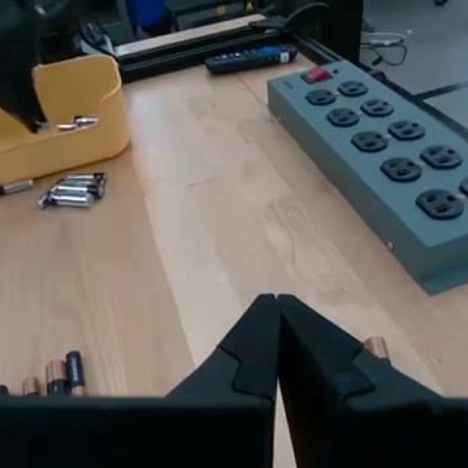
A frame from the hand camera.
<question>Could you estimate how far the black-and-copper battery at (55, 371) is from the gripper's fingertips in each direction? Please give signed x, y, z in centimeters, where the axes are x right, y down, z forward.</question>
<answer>(-13.9, 7.6, 18.5)</answer>
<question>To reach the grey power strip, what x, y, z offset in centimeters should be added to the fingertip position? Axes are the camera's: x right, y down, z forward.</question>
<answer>(14.8, -3.4, 19.4)</answer>
